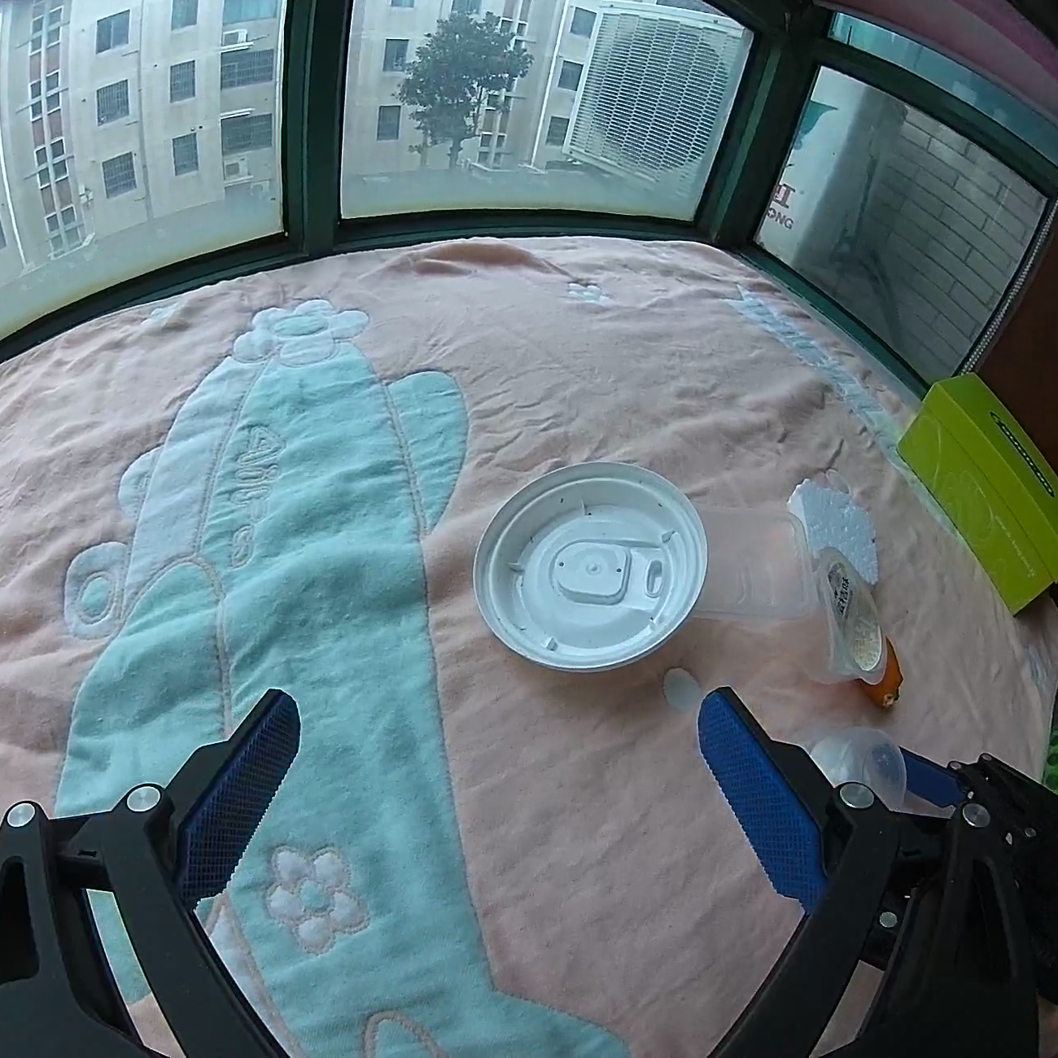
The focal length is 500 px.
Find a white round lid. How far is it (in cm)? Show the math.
Pixel: (588, 567)
Edges: (510, 646), (672, 484)
Size in pixels = √((672 - 510)² + (646 - 484)²) = 229 px
Physical size ≈ 9.5 cm
Distance = focal length × physical size / size in pixels = 500 × 9.5 / 229 = 20.7 cm
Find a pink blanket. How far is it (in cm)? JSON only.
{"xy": [625, 905], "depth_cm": 14.6}
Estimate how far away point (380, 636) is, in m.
0.199
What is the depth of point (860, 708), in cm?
20.2
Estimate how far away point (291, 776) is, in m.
0.160
